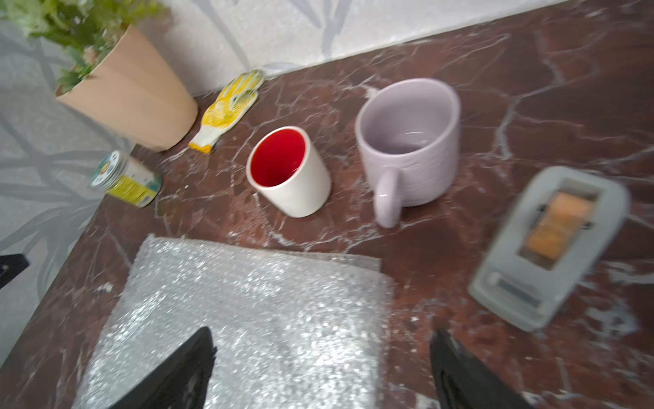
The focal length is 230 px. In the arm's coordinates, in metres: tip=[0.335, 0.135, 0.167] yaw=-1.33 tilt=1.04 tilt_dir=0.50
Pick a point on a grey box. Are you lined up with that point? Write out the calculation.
Grey box: at (513, 291)
Where the gripper would land if lowered straight down: (386, 342)
Offset right in the picture ≈ 0.102 m
Offset up in the picture ≈ 0.030 m
Picture right, in the arm's axes = (cos(yaw), sin(yaw)) = (cos(-1.33), sin(-1.33)) = (0.238, -0.971)
Picture up, in the arm's axes = (-sin(yaw), cos(yaw)) = (0.971, 0.238)
Move = offset right × picture right + offset up × picture up = 0.102 × (0.238, -0.971) + 0.030 × (0.971, 0.238) = (0.053, -0.092) m
Target = tip + move = (0.335, 0.135) + (0.053, -0.092) = (0.388, 0.043) m
Length of the move = √(0.053² + (-0.092)²) = 0.106 m
Lined up (within 0.02 m)? 0.106 ≥ 0.02, so no
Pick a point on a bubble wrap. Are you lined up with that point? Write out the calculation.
Bubble wrap: at (247, 312)
Where the gripper would land if lowered straight down: (386, 342)
Offset right in the picture ≈ -0.170 m
Offset up in the picture ≈ 0.032 m
Picture right, in the arm's axes = (cos(yaw), sin(yaw)) = (cos(-1.33), sin(-1.33)) = (0.238, -0.971)
Picture up, in the arm's axes = (-sin(yaw), cos(yaw)) = (0.971, 0.238)
Move = offset right × picture right + offset up × picture up = -0.170 × (0.238, -0.971) + 0.032 × (0.971, 0.238) = (-0.009, 0.173) m
Target = tip + move = (0.335, 0.135) + (-0.009, 0.173) = (0.326, 0.308) m
Length of the move = √((-0.009)² + 0.173²) = 0.173 m
Lined up (within 0.02 m)? 0.173 ≥ 0.02, so no
